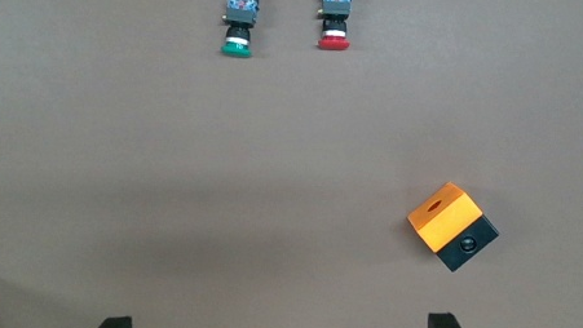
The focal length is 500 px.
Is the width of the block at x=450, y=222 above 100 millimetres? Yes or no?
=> No
